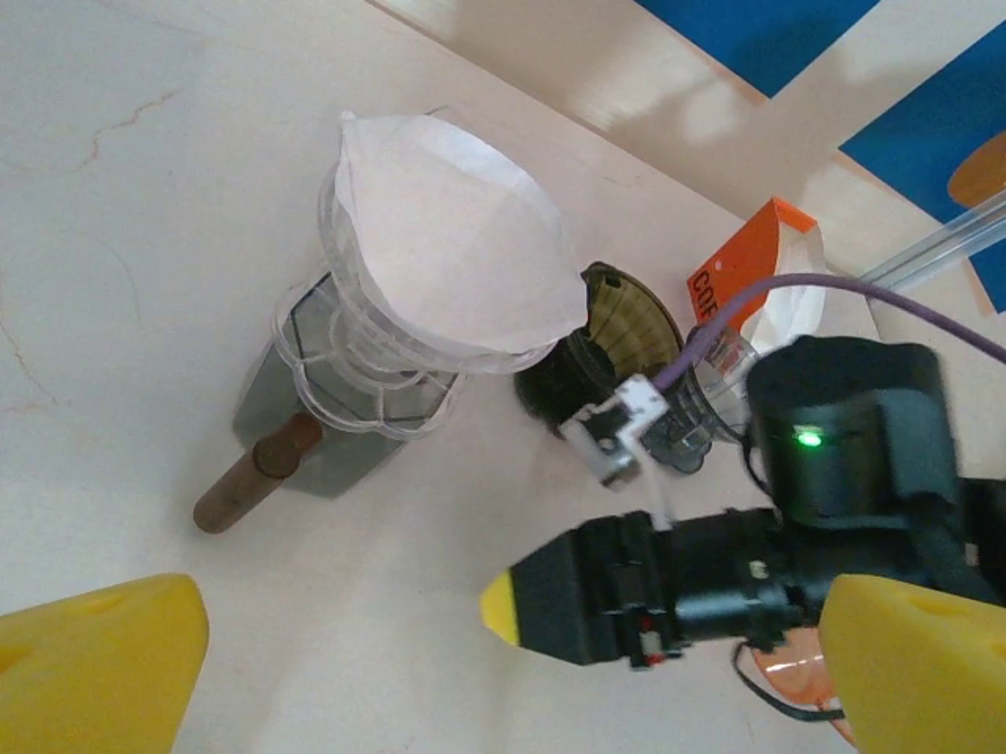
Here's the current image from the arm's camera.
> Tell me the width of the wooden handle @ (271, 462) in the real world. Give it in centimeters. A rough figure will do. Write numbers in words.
Two centimetres.
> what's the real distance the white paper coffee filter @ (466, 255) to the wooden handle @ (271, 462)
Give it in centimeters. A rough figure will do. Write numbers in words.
Eleven centimetres.
